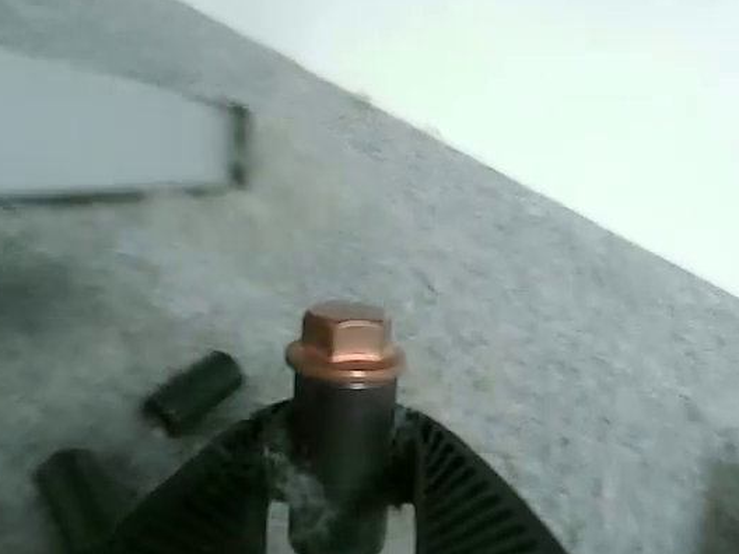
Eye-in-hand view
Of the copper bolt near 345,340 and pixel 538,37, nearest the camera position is the copper bolt near 345,340.
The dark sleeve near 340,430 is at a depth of eleven centimetres.
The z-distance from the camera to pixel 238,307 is twenty-nine centimetres.
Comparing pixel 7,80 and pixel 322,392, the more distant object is pixel 322,392.
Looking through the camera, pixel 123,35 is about forty-seven centimetres away.
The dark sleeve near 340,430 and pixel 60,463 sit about thirteen centimetres from each other.
